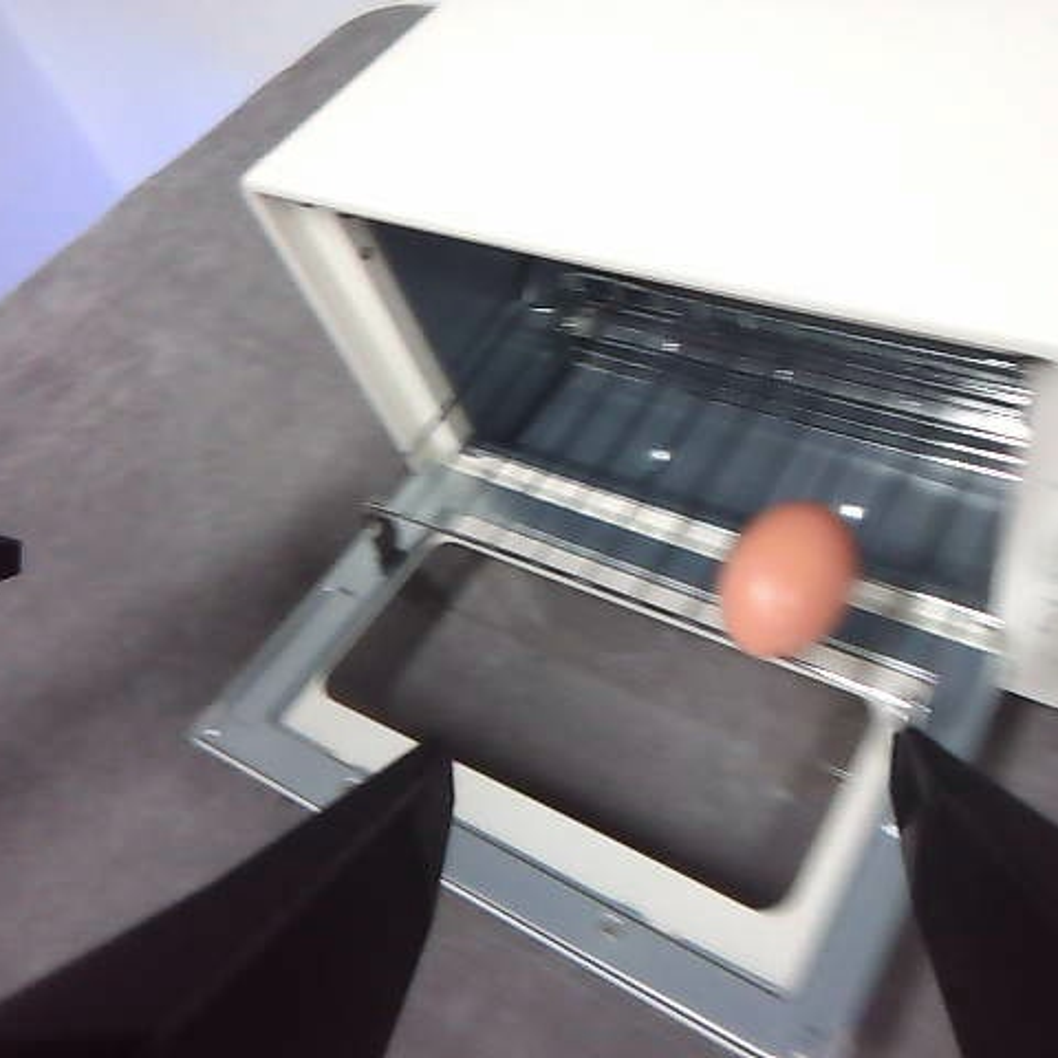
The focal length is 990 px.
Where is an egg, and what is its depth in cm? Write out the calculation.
Pixel: (792, 563)
Edges: (789, 503), (789, 653)
Size in pixels = 653 − 503 = 150 px
Actual size ≈ 5.7 cm
Depth = focal length × actual size ÷ size in pixels = 990 × 5.7 ÷ 150 = 37.6 cm
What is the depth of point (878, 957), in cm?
35.3
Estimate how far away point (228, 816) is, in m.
0.436
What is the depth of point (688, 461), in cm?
48.6
